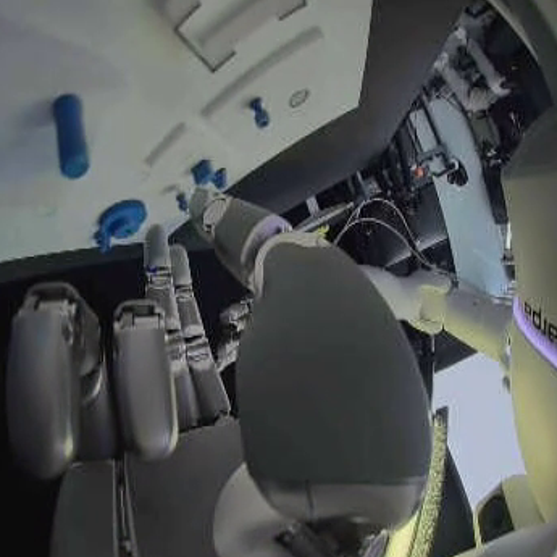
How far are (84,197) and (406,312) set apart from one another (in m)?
0.613

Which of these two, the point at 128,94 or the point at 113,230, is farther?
the point at 113,230

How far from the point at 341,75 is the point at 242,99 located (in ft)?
0.379

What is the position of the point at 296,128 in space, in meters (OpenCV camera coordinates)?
(0.028, -0.154, 0.259)

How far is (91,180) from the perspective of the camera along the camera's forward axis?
0.137m

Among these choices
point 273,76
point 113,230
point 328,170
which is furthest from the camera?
point 328,170

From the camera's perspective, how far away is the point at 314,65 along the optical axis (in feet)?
0.540

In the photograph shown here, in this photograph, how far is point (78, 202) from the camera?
0.479 feet

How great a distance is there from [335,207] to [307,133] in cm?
144.4

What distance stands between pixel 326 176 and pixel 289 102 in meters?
0.383

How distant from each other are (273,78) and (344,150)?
1.062ft

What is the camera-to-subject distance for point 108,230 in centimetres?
20.5

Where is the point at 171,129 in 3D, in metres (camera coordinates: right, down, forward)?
(-0.086, -0.104, 0.155)

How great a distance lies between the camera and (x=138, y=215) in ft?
0.721

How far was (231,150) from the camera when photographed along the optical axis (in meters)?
0.234

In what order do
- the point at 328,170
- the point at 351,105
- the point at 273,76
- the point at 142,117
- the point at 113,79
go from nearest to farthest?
the point at 113,79
the point at 142,117
the point at 273,76
the point at 351,105
the point at 328,170

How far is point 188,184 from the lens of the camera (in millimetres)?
247

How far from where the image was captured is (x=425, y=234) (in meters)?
1.400

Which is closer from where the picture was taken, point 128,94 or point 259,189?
point 128,94

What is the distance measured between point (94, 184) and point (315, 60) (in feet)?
0.719

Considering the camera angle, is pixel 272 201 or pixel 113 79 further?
pixel 272 201

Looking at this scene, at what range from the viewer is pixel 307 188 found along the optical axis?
22.94 inches

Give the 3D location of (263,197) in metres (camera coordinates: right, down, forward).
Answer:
(-0.029, -0.145, 0.476)
